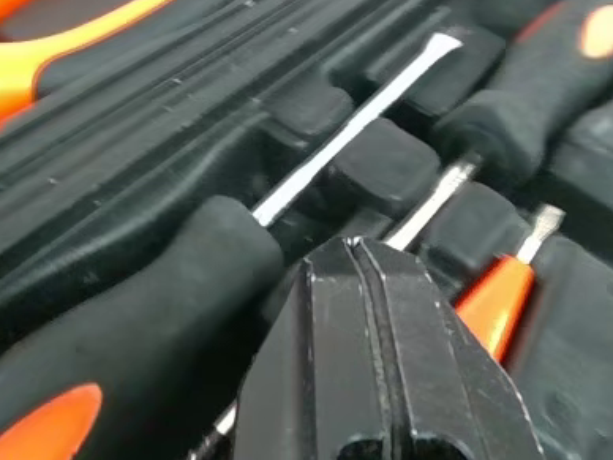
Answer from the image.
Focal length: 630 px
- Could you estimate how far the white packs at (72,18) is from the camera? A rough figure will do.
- The camera can't see the white packs from here.
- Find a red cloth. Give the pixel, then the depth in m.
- I can't see the red cloth here.
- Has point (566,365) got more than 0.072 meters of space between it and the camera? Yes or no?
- Yes.
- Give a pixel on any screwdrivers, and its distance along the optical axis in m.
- (345,141), 0.13 meters
